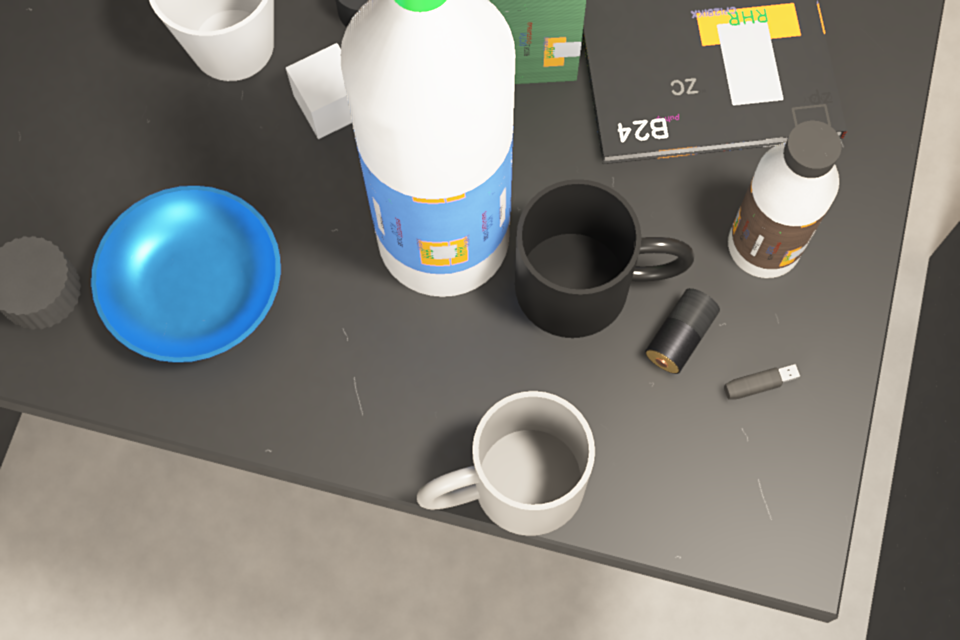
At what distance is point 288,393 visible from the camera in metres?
0.86

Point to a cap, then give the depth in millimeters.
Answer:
(36, 283), 853 millimeters

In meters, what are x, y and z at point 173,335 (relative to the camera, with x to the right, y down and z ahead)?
(-0.198, 0.010, 0.865)

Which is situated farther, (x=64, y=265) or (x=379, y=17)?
(x=64, y=265)

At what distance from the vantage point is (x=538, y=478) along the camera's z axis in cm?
83.4

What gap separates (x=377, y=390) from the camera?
0.86 m

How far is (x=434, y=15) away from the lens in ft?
2.01

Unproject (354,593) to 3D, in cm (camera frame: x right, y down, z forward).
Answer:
(-14.4, 31.3, 153.2)

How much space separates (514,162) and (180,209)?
8.88 inches

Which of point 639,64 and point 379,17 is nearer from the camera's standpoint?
point 379,17

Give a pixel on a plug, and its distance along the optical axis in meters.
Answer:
(759,382), 0.845 meters

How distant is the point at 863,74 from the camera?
93.0 cm

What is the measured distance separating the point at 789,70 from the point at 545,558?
780 mm

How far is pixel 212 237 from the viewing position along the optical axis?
88.9cm

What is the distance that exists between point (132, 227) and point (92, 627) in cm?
79.3

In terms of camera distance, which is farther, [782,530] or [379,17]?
[782,530]

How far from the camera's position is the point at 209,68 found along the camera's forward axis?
915 millimetres

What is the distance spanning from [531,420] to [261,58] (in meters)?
0.32

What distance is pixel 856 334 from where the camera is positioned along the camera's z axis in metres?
0.87
